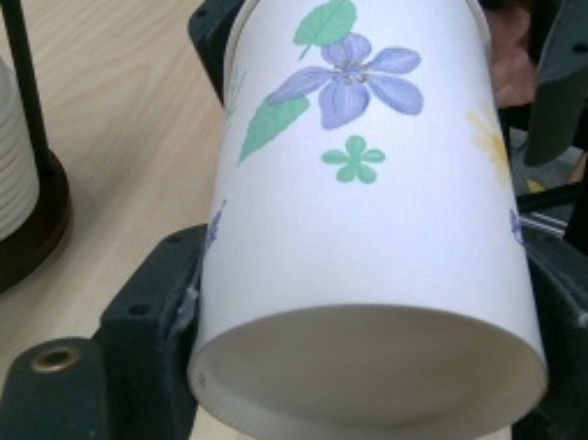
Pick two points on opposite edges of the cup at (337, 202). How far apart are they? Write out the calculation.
Actual size ≈ 4.5 cm
Opposite edges: (213, 202), (513, 202)
Apparent size = 513 − 213 = 300 px
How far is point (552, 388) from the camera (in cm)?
7.2
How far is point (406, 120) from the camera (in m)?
0.070
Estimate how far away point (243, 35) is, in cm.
10.1
